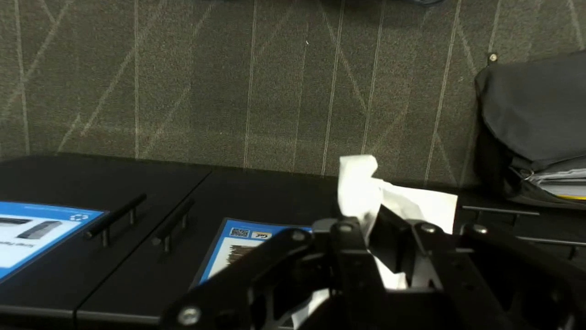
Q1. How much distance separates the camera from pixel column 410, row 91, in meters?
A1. 0.938

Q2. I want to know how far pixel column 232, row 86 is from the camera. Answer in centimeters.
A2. 92.5

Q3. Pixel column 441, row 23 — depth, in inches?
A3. 35.4

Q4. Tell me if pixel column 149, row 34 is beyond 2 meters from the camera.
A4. No.

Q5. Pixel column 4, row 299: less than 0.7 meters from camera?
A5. Yes.

